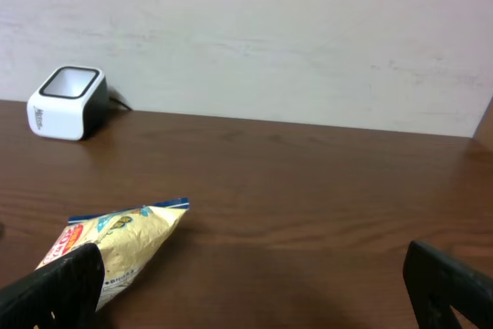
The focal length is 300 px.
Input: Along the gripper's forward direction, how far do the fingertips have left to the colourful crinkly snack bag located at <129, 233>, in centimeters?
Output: approx. 10.7cm
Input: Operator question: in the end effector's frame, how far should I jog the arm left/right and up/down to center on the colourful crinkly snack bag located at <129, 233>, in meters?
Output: left by 0.091m; down by 0.069m
